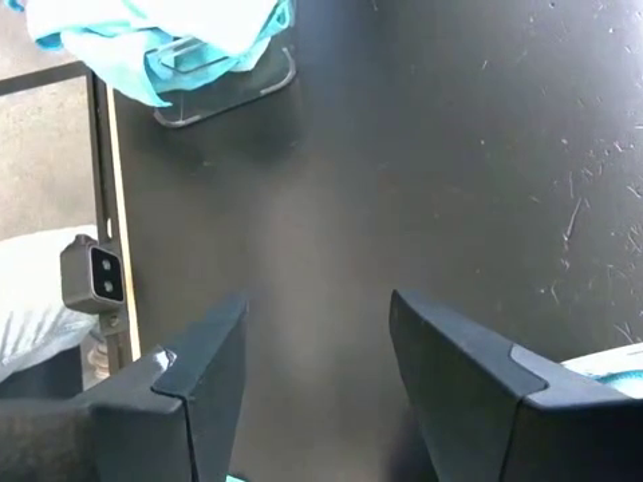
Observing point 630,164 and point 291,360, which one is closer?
point 291,360

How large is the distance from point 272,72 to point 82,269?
24.6cm

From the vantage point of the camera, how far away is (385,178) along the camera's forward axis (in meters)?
0.380

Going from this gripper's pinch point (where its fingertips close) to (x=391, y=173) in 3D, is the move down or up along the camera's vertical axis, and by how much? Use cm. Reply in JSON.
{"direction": "up", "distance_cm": 7.6}

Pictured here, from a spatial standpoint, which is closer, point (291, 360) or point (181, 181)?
point (291, 360)

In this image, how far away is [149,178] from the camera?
0.393 m

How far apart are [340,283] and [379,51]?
9.03 inches

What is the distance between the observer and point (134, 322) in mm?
351

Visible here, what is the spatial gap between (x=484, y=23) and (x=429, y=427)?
0.435 m

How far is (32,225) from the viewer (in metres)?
1.291

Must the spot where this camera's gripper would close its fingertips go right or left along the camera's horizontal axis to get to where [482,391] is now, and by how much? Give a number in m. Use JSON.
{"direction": "right", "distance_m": 0.023}

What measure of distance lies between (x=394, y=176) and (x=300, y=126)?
0.098 m

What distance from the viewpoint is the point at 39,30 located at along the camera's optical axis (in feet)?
1.011

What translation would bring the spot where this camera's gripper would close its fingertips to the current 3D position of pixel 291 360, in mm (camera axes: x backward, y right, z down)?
(-227, -26, 74)

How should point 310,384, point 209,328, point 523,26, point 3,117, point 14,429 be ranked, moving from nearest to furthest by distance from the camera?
point 14,429 → point 209,328 → point 310,384 → point 523,26 → point 3,117

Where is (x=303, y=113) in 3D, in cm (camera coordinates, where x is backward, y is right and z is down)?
(-40.5, -1.7, -11.9)

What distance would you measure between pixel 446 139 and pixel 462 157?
2.1 cm

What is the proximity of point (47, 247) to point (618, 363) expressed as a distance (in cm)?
63.0

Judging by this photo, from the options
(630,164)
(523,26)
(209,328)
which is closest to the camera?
(209,328)

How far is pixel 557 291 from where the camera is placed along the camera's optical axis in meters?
0.343

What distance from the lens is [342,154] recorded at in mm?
389

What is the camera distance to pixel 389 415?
0.321 metres

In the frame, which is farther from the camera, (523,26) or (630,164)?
(523,26)

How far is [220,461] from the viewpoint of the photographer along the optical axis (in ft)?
0.255

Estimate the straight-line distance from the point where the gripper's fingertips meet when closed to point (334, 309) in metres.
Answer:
0.240

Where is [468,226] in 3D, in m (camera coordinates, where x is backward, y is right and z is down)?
(-0.362, 0.118, -0.012)

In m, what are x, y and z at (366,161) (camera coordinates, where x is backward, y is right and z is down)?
(-0.386, 0.039, -0.070)
